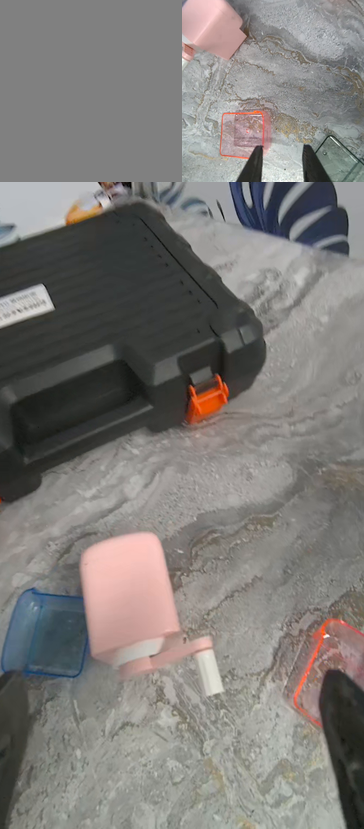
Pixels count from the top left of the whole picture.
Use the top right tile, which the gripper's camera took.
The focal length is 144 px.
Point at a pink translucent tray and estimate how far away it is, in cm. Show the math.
Position in the image: (243, 135)
Opposite edges: (220, 134), (271, 134)
Span in the image = 271 - 220 = 51 px
Physical span ~ 8.0 cm
Distance from the camera = focal length * physical span / span in the image = 144 * 8.0 / 51 = 22.6 cm
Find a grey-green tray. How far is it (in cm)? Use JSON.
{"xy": [343, 166], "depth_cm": 18.2}
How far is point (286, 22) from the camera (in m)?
0.237
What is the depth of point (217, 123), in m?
0.226
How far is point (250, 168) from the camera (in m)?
0.073
